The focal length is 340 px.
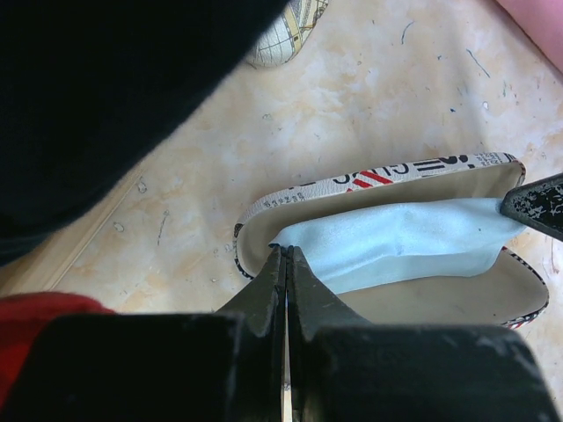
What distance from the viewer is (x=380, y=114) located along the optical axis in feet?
0.697

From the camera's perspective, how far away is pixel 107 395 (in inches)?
1.17

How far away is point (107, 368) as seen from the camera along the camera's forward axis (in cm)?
3.1

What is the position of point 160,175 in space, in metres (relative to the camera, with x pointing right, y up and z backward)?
(-0.068, 0.020, -0.186)

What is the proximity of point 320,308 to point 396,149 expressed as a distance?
157mm

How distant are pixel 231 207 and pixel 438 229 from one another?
0.108 m

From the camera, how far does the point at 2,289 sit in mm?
167

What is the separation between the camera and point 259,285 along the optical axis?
100 millimetres

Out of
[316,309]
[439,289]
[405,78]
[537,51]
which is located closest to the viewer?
[316,309]

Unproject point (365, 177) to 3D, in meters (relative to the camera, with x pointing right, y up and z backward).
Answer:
(0.036, 0.016, -0.158)

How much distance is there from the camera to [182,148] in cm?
18.8

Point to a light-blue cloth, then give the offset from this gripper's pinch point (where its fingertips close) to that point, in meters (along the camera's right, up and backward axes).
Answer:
(396, 242), offset (0.052, 0.004, -0.016)

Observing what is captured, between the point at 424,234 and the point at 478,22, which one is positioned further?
the point at 478,22

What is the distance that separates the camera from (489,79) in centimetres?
22.9

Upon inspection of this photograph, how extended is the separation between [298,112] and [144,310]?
14.0cm

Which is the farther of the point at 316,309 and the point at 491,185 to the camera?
the point at 491,185

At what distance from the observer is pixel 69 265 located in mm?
175

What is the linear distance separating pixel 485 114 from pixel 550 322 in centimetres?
14.9

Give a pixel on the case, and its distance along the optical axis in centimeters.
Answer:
[369, 176], 15.8 centimeters
